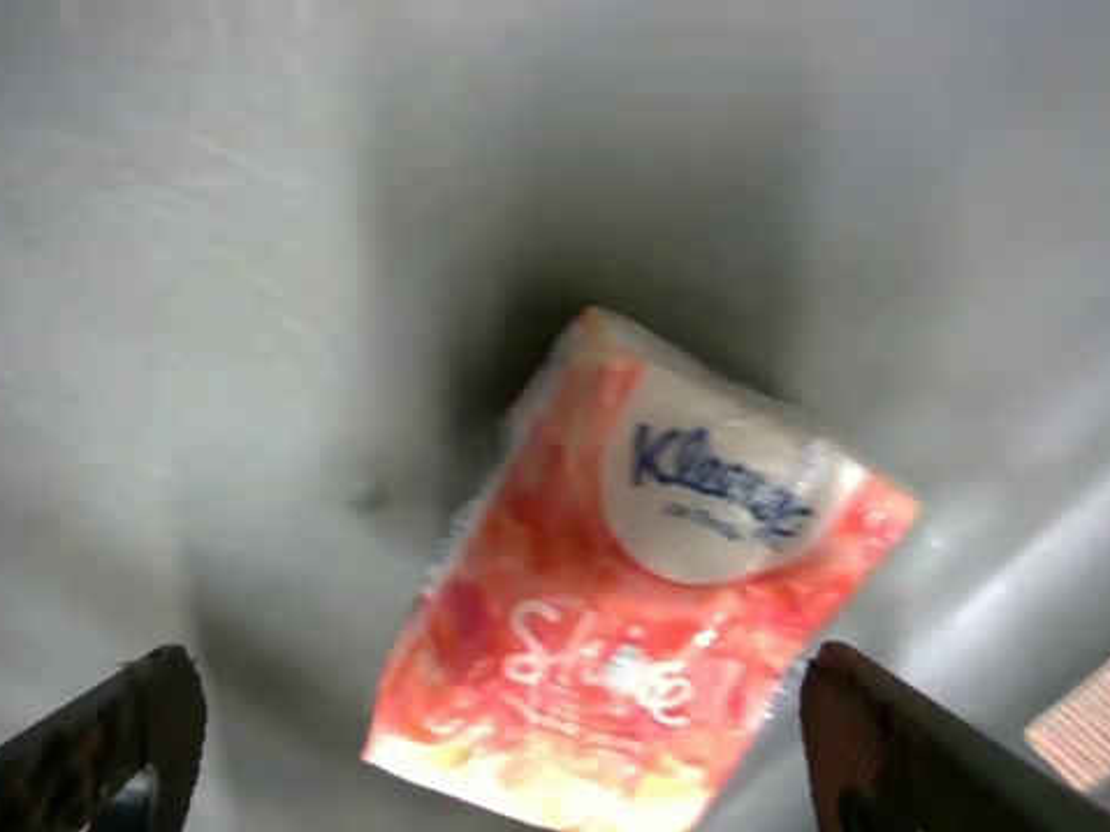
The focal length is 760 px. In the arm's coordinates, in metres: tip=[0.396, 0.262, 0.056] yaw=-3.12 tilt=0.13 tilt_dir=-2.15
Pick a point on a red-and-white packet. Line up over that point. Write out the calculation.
Red-and-white packet: pixel (677, 531)
Spot straight below the gripper: (494, 623)
Gap right in the picture ≈ 0.024 m
Gap up in the picture ≈ 0.015 m
Picture right, in the arm's axes = (cos(yaw), sin(yaw)) = (cos(-3.12), sin(-3.12)) = (-1.000, -0.022)
Picture up, in the arm's axes = (-sin(yaw), cos(yaw)) = (0.022, -1.000)
Move = gap right · picture right + gap up · picture up = 0.024 · (-1.000, -0.022) + 0.015 · (0.022, -1.000) = (-0.024, -0.016) m
New position = tip + move = (0.396, 0.262) + (-0.024, -0.016) = (0.372, 0.246) m
Distance to move = √((-0.024)² + (-0.016)²) = 0.029 m
Already lined up (within 0.02 m)? 0.029 ≥ 0.02, so no
